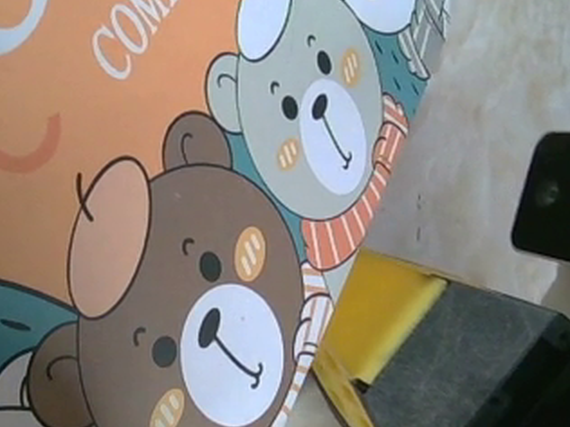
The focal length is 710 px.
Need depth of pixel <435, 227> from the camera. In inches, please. 13.3 in.
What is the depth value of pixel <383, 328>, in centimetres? 18.0 cm.
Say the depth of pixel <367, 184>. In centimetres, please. 14.7 cm.
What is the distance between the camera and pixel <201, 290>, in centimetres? 10.9 cm.
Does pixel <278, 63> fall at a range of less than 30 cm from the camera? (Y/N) Y.
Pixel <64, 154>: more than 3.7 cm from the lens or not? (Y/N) Y.
